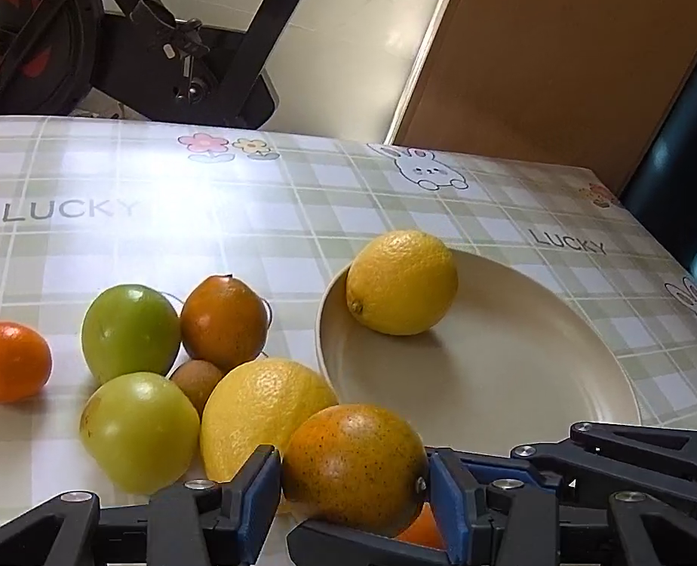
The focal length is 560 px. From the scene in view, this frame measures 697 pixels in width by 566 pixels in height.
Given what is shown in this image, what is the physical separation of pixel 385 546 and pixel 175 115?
1.105 meters

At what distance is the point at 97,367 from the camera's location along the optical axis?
0.219 metres

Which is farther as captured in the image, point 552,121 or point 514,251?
point 552,121

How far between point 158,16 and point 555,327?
75.4cm

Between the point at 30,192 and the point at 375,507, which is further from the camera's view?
the point at 30,192

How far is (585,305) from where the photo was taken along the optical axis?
413 mm

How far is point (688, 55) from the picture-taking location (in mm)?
572

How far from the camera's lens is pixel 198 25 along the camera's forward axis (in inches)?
33.05

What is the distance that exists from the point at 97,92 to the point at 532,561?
137.4 centimetres

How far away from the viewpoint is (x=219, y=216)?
0.364m

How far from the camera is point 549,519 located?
0.084m

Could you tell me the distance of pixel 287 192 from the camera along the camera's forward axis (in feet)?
1.349

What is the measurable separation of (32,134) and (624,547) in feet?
1.478

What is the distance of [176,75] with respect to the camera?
3.385 feet

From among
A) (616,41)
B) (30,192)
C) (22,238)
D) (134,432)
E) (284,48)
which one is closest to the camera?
(134,432)

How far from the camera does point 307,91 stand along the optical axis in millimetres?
1290

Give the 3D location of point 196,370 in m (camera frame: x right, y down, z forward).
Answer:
(-0.065, 0.036, 0.232)

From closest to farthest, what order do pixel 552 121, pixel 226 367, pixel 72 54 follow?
pixel 226 367
pixel 552 121
pixel 72 54

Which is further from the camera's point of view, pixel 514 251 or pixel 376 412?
pixel 514 251

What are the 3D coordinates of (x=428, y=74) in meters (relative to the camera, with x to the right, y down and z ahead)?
(0.098, -0.261, 0.666)

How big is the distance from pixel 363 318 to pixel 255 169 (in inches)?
7.29

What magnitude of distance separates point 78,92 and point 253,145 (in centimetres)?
84.2

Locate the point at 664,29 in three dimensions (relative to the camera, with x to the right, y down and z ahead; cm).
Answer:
(38.2, -31.8, 56.1)
